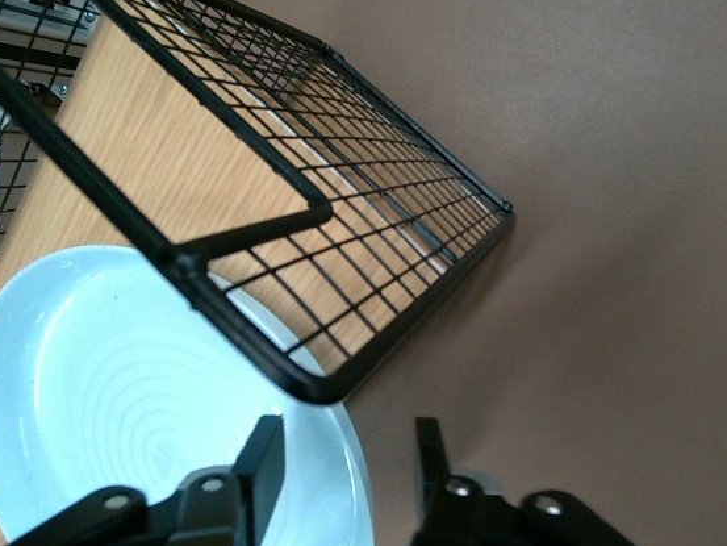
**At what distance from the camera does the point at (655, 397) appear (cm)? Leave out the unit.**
28.7

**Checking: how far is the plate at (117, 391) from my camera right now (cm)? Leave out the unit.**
20.6

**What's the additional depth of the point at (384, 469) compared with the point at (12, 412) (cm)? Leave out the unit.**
14.5

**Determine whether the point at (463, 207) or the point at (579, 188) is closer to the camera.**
point at (463, 207)

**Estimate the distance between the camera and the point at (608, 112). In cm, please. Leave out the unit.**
26.5

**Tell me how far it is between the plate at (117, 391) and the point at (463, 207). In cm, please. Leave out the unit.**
16.4

